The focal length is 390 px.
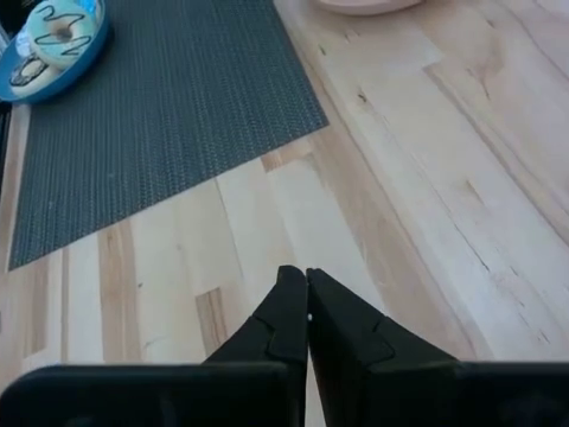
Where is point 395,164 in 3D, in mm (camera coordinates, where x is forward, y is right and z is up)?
(294, 83, 37)

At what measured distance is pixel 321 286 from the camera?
0.092 m

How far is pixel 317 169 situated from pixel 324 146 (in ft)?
0.072

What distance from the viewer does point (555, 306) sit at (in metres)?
0.221

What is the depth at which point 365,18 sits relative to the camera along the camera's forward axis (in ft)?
1.231

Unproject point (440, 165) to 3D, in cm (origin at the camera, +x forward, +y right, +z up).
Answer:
(28.3, 11.2, 3.5)

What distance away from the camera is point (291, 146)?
0.335 meters

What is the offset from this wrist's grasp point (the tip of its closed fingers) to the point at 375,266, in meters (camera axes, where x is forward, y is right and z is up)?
(0.155, 0.056, -0.016)

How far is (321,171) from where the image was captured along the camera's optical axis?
12.34 inches

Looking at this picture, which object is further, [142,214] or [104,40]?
[104,40]

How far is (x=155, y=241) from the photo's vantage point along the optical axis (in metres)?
0.338

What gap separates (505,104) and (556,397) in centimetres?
30.0

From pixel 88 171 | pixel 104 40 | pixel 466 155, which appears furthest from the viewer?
pixel 104 40

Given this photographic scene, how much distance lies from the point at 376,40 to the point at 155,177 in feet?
0.803

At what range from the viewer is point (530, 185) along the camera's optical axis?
256 millimetres

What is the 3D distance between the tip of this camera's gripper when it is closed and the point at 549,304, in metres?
0.187

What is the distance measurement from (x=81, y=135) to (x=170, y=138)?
138 mm

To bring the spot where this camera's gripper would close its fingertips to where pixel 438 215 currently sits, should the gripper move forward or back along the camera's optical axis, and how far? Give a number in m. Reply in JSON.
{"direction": "forward", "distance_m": 0.157}

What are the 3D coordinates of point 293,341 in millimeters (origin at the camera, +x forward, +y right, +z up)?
(65, 1, -22)

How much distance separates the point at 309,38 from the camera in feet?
1.276

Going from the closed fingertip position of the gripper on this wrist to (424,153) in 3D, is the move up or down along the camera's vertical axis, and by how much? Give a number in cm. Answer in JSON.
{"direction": "up", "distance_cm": 6.4}

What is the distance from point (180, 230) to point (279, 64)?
192 millimetres

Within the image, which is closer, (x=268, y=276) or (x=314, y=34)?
(x=268, y=276)

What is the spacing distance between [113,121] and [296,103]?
227 mm

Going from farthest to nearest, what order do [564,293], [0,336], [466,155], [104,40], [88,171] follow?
[104,40] → [88,171] → [0,336] → [466,155] → [564,293]

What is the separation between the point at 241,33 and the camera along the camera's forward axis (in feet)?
1.412

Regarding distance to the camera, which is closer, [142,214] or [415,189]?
[415,189]
